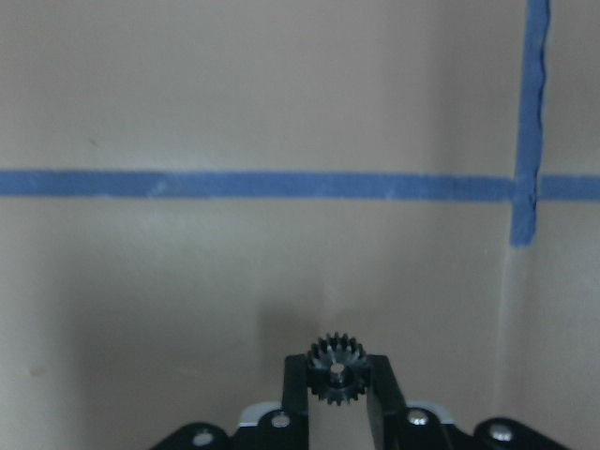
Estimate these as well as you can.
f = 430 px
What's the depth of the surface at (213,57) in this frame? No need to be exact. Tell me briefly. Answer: The depth is 7 inches.
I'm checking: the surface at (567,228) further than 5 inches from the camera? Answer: Yes
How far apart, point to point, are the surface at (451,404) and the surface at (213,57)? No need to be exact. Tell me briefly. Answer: Just about 7 inches.
